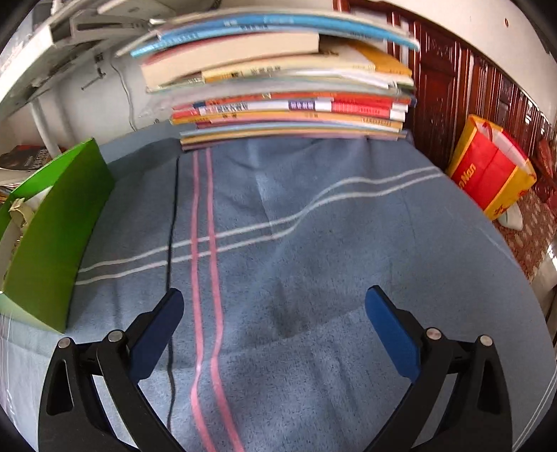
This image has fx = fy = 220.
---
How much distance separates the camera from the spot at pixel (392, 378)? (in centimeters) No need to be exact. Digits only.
9

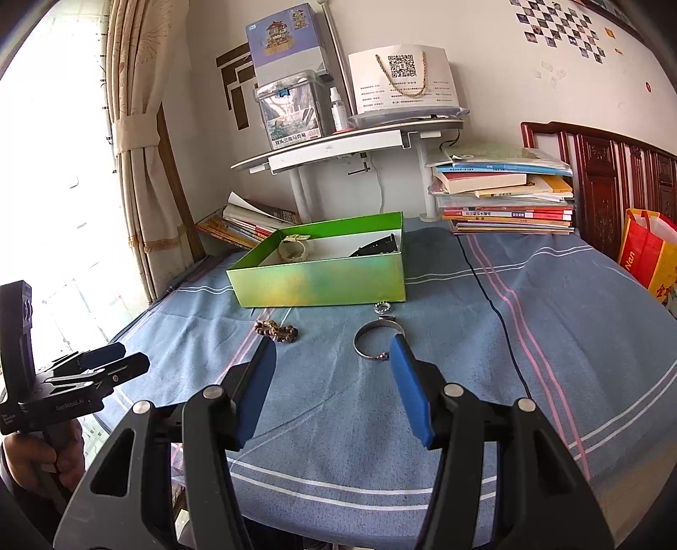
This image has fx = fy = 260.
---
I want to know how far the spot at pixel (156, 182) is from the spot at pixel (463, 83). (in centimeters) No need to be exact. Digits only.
83

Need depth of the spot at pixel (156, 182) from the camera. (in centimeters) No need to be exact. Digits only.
49

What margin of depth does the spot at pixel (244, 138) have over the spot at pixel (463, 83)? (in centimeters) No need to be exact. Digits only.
20

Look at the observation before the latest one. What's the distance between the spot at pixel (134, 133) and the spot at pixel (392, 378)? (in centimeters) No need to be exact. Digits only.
55

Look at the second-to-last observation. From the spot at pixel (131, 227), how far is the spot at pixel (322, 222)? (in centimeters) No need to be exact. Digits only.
17

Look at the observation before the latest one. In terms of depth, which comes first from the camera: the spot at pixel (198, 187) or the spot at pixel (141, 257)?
spot at pixel (141, 257)

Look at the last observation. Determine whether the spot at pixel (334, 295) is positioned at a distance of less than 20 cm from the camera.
No

